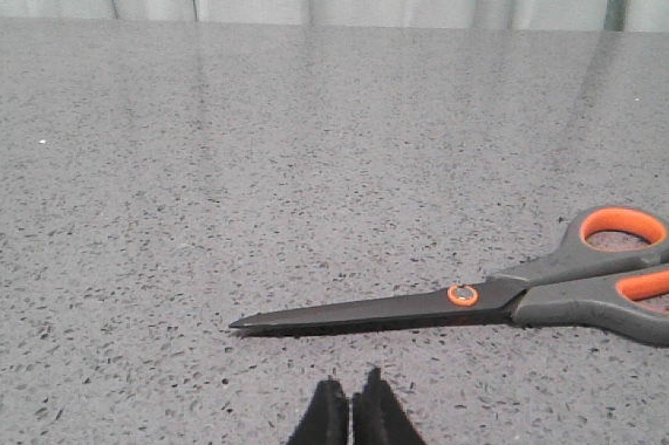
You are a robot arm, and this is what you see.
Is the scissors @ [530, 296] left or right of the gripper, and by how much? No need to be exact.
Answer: 0.07 metres to the right
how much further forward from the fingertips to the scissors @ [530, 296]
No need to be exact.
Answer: 0.09 metres
